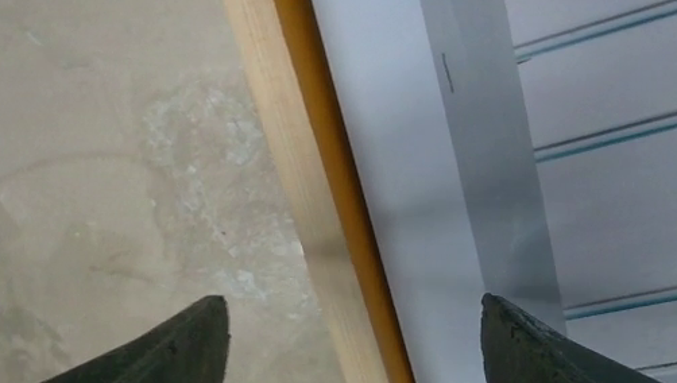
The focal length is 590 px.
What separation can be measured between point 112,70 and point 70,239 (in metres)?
0.077

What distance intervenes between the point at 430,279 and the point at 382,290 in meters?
0.018

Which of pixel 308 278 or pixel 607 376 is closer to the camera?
pixel 607 376

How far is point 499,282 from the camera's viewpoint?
6.23 inches

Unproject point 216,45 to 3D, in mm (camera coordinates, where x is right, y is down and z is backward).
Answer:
(-36, -43, -175)

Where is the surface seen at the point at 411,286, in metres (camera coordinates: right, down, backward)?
(0.022, 0.028, -0.171)

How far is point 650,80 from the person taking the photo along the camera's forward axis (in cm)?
12.7

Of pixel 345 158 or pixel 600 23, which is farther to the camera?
pixel 345 158

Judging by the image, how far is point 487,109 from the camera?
0.473ft

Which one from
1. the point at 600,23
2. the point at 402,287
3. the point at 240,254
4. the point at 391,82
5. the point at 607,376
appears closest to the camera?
the point at 607,376

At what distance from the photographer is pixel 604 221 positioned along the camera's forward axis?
141mm

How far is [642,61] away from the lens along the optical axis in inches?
4.96

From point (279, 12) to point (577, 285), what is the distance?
0.105 metres

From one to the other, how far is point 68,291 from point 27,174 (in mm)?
51

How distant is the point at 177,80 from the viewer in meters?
0.186

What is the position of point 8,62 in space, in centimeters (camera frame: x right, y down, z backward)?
(-12.0, -4.7, -21.7)

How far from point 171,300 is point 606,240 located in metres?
0.154

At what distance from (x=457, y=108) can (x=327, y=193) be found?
45mm

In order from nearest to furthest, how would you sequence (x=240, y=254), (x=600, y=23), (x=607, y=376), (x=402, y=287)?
1. (x=607, y=376)
2. (x=600, y=23)
3. (x=402, y=287)
4. (x=240, y=254)

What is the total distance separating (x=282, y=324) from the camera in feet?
0.659

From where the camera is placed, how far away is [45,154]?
0.225 metres

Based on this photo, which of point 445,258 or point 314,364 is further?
point 314,364

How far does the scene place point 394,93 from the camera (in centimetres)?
15.3
